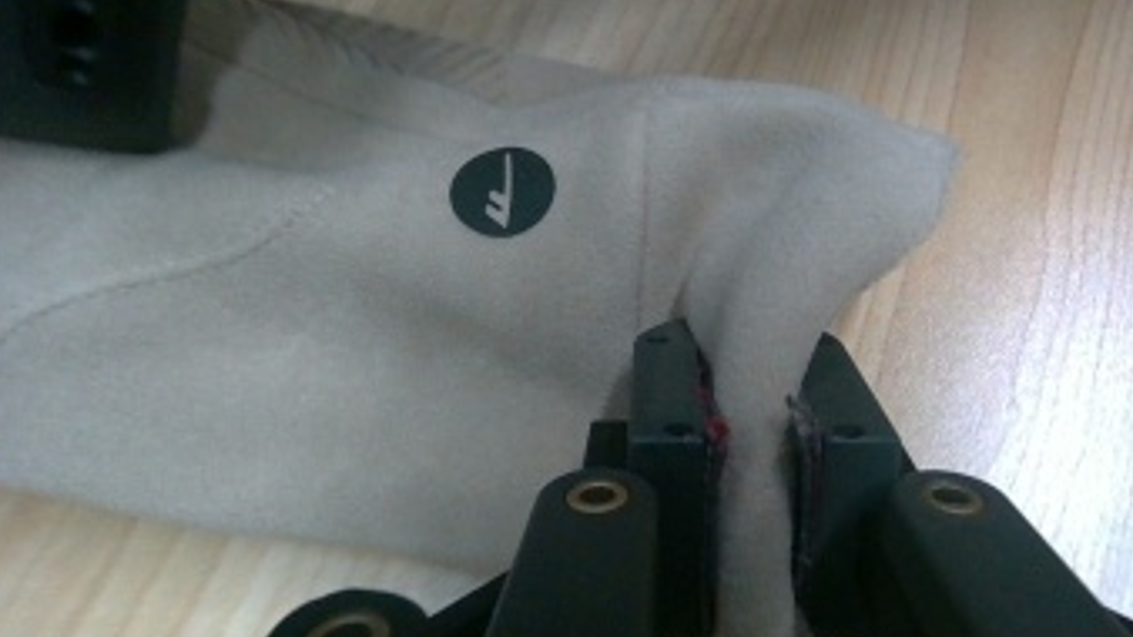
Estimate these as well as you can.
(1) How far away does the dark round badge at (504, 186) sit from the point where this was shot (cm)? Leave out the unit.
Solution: 13.1
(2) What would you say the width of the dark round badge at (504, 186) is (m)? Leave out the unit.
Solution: 0.019
